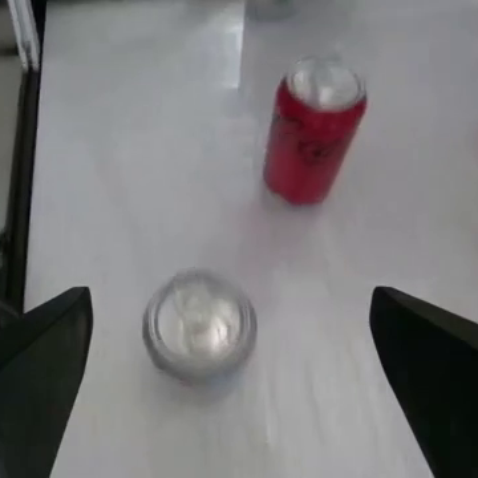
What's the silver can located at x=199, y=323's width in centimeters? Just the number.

6.2

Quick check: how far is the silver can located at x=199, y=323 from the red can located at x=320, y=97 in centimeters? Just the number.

17.6

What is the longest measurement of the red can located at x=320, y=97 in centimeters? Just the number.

12.2

